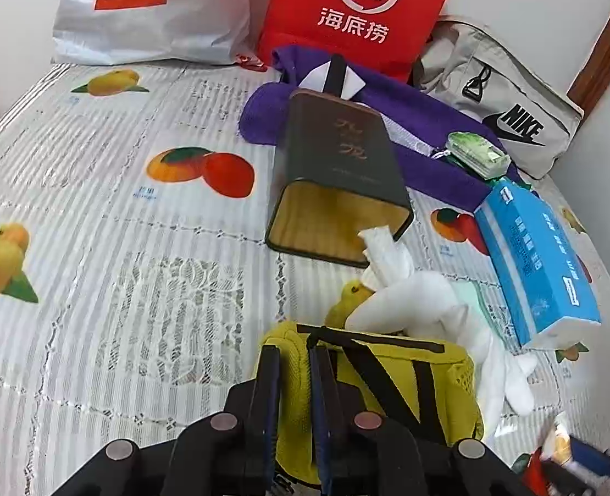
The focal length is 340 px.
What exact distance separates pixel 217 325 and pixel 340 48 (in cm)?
41.0

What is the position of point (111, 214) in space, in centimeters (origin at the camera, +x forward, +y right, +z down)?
(19.5, -12.6, -2.4)

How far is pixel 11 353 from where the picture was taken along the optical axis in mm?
119

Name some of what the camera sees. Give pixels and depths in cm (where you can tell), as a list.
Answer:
- fruit-print tablecloth [77, 229]: 17.9 cm
- yellow mesh pouch [408, 382]
- white glove [436, 311]: 18.2 cm

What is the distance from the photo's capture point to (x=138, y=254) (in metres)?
0.18

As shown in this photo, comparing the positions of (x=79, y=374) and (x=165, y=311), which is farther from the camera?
(x=165, y=311)

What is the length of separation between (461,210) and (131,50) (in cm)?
41.4

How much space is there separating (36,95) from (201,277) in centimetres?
30.0

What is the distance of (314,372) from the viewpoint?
0.10 meters

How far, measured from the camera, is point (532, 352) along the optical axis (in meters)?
0.24

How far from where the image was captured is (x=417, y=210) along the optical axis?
300 millimetres

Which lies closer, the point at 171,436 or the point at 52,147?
the point at 171,436

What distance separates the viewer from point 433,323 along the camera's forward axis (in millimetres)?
182

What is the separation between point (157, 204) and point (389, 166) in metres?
0.15

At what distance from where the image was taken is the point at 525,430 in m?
0.18

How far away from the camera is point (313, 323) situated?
0.19m

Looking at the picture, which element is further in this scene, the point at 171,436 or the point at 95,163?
the point at 95,163

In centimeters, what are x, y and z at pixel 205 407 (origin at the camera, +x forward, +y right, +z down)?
(14.3, -4.7, 7.6)
